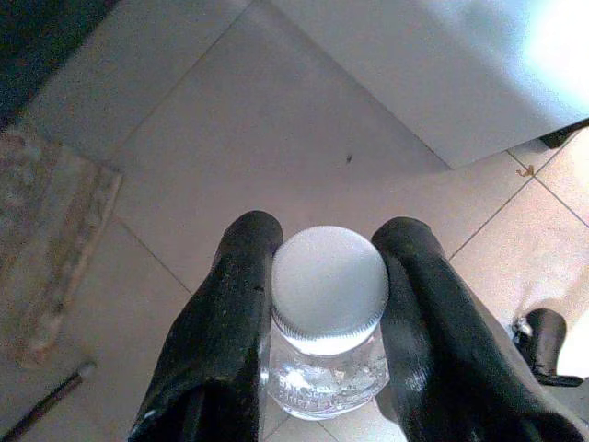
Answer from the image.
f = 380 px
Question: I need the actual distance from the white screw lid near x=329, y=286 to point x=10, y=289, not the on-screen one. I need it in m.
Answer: 0.902 meters.

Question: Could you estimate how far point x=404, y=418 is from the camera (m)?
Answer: 0.076 meters.

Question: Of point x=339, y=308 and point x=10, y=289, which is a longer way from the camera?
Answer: Point x=10, y=289.

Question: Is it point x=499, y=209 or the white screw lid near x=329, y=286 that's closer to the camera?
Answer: The white screw lid near x=329, y=286.

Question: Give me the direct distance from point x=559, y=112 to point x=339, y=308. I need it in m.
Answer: 0.415 meters.

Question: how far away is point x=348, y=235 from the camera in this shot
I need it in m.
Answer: 0.090 meters.

